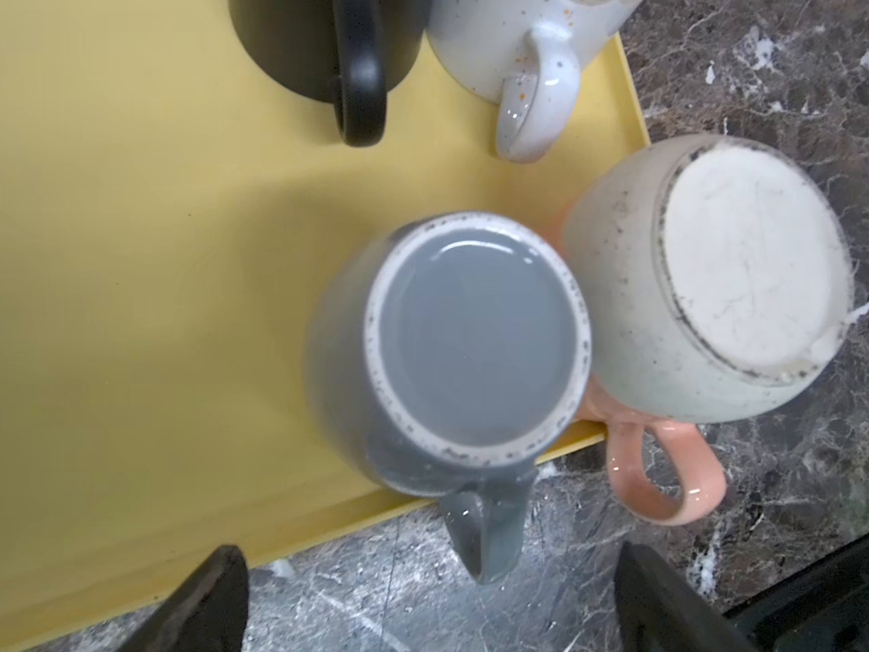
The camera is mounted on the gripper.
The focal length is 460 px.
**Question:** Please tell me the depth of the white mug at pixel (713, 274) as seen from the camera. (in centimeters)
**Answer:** I'd say 12.9cm.

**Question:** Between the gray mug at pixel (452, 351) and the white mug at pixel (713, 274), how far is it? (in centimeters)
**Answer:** Best guess: 8.1cm.

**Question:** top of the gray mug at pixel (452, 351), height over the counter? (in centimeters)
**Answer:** It reaches 10.6cm.

